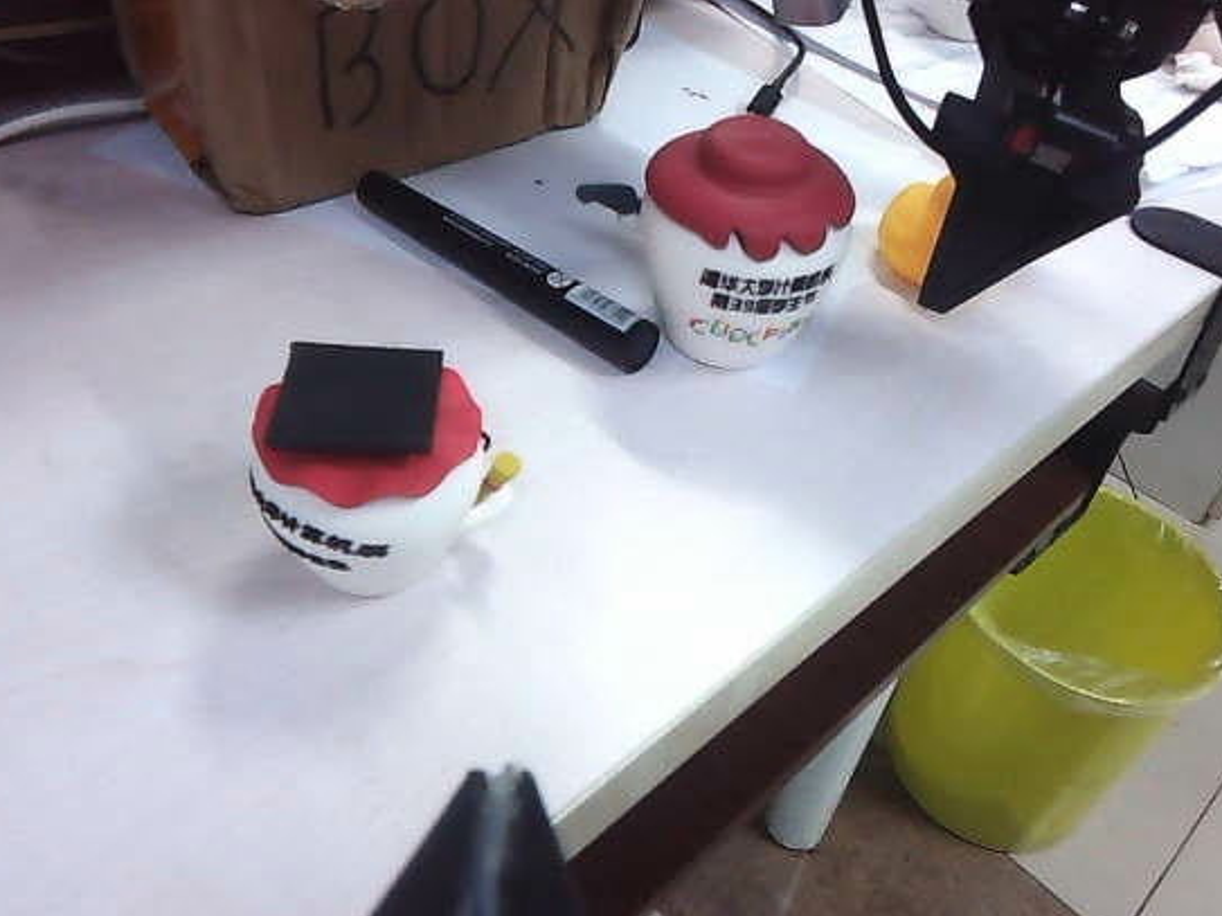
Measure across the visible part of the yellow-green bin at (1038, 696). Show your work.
Actual size ≈ 36.2 cm
Edges: (926, 809), (1192, 543)
Size in pixels = √((1192 - 926)² + (809 - 543)²) = 376 px
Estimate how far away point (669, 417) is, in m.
0.316
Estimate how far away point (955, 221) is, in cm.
33.8
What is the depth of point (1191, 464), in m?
1.329
